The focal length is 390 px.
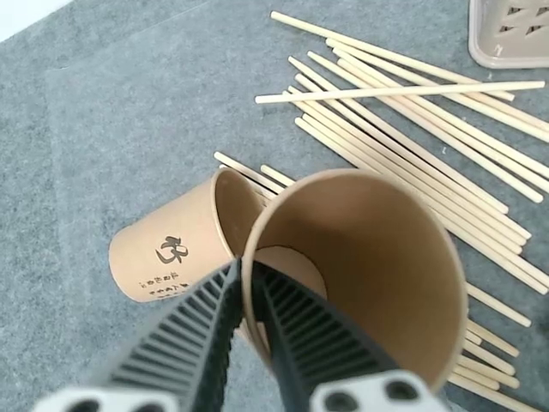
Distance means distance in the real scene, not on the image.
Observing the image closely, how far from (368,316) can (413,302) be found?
2.7cm

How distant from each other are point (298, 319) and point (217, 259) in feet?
0.38

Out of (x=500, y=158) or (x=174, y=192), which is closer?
(x=500, y=158)

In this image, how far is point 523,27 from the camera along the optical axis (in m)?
0.23

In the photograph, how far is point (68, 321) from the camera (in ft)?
0.98

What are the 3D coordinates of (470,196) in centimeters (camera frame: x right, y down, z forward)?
(12.6, -0.7, 24.8)

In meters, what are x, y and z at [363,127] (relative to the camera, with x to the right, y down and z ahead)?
(0.066, -0.057, 0.281)

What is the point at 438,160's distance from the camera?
26.2 centimetres

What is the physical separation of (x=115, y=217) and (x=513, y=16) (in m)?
0.31

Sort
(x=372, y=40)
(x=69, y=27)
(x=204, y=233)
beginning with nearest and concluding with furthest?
(x=204, y=233) < (x=372, y=40) < (x=69, y=27)

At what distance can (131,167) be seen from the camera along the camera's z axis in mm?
323

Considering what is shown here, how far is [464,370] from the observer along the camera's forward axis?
0.729 ft

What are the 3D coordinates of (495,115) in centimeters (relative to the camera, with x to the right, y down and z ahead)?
(14.9, -6.1, 26.0)

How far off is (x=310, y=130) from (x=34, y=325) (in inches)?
10.36

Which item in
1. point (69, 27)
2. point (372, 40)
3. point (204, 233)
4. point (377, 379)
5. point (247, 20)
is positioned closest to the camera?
point (377, 379)

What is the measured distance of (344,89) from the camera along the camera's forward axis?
29.5cm

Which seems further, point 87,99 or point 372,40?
point 87,99

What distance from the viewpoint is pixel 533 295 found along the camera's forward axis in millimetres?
228

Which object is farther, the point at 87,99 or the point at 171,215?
the point at 87,99

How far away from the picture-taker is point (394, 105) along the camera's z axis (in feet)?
0.92

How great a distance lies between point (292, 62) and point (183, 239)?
6.96 inches

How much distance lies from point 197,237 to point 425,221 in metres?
0.12

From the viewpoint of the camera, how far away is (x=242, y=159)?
0.30m
